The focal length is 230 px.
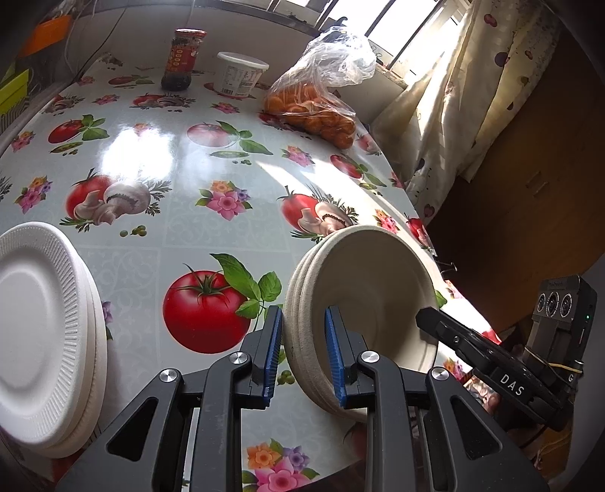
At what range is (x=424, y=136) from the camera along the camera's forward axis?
55.2cm

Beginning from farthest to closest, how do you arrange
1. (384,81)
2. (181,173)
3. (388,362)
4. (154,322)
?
(384,81)
(181,173)
(154,322)
(388,362)

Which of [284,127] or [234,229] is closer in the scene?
[234,229]

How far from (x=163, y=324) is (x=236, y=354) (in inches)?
3.86

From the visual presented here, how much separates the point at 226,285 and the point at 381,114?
775mm

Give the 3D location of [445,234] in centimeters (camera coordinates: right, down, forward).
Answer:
(65.6, -9.0, 90.5)

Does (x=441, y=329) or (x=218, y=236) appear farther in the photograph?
(x=218, y=236)

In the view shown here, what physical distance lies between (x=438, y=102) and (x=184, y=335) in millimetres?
761

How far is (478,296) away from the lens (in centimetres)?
77.3

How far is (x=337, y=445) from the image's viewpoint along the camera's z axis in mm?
136

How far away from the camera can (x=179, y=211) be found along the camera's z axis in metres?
0.199

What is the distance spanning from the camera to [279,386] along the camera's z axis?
0.154 metres

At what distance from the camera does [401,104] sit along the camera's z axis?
0.600 meters

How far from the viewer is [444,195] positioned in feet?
1.993

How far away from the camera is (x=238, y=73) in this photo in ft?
1.151

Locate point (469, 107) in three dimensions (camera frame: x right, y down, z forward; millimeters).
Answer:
(481, -418, 429)

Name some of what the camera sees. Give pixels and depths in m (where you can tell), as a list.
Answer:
- dark jar (182,61)
- vegetable-print cloth (170,182): 0.212 m
- white tub (242,74): 0.356 m
- curtain (454,95): 0.424 m

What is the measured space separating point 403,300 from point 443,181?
590 millimetres
